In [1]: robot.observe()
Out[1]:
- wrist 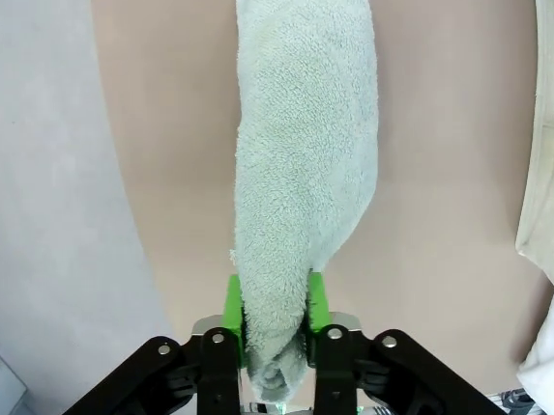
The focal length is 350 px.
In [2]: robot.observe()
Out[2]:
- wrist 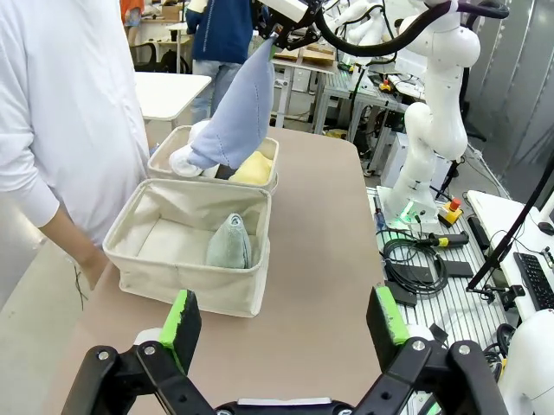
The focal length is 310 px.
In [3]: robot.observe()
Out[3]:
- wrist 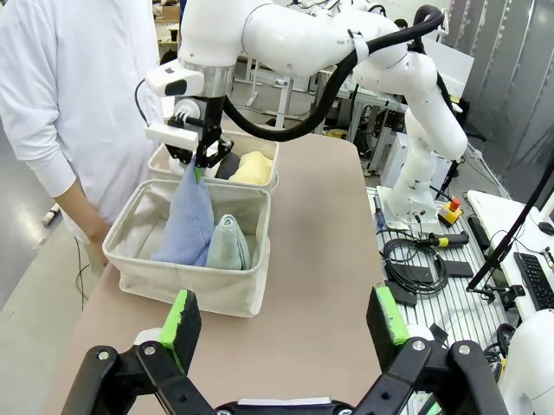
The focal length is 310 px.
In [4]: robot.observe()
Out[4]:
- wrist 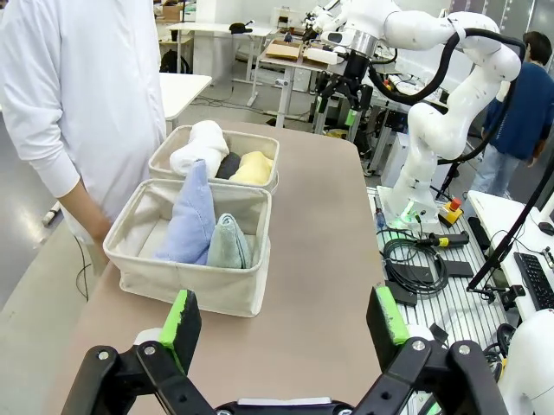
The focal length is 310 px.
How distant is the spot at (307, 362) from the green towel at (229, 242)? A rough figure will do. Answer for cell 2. Straight line: 10in.
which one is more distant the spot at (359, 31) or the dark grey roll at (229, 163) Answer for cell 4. Looks like the dark grey roll at (229, 163).
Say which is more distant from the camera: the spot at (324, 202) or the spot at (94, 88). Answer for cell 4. My answer is the spot at (324, 202).
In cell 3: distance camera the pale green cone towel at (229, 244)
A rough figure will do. Somewhere near 19in.
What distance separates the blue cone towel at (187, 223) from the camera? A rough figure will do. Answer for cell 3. Maybe 21in.
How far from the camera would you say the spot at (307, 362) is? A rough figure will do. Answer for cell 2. It's roughly 20in from the lens.
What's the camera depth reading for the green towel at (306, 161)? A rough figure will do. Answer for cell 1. The depth is 6in.
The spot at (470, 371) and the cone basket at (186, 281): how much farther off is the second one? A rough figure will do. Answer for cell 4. Around 17in, I think.
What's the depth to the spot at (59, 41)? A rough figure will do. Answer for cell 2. It's about 16in away.
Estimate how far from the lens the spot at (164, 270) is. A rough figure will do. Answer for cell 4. The spot at (164, 270) sits about 19in away.
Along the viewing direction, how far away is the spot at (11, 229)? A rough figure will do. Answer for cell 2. The spot at (11, 229) sits about 62in away.
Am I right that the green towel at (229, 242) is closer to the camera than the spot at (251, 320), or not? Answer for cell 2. Yes
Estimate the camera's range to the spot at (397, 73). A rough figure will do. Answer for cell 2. Roughly 90in from the viewpoint.
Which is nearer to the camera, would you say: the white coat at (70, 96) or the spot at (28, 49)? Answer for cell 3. Closer: the spot at (28, 49)
